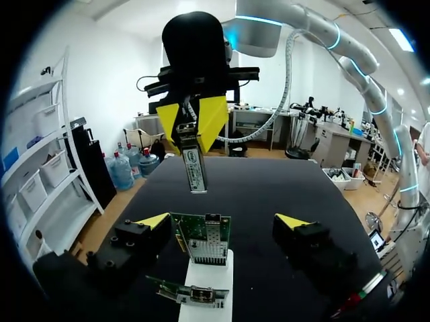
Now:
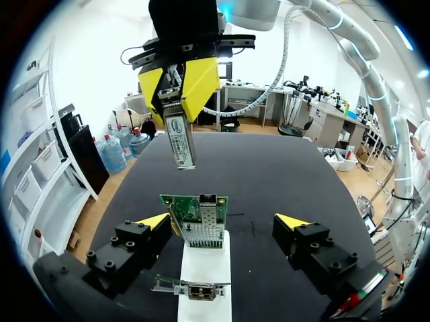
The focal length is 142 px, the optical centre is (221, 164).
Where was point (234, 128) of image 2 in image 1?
[242, 152]
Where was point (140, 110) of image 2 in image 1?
[150, 131]
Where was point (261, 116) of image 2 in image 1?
[269, 139]
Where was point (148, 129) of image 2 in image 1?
[158, 151]
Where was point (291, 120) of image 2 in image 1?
[298, 142]
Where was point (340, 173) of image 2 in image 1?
[348, 192]
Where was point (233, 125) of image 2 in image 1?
[241, 149]
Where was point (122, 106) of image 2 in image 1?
[133, 125]
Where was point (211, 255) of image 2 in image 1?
[214, 271]
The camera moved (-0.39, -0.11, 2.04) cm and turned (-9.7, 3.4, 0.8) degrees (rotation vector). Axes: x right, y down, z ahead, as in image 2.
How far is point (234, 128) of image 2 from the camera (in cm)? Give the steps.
In image 1: (242, 152)
Lens distortion: small
With the camera's turn undone = (242, 152) rotated by (9.7, -3.4, -0.8) degrees = (234, 127)
Parallax in y = 127 - 128 = -1 px, too small to triangulate
Depth ≈ 205.3 cm
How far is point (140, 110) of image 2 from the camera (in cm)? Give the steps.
In image 1: (150, 131)
Lens distortion: too large to triangulate
Depth ≈ 257.4 cm
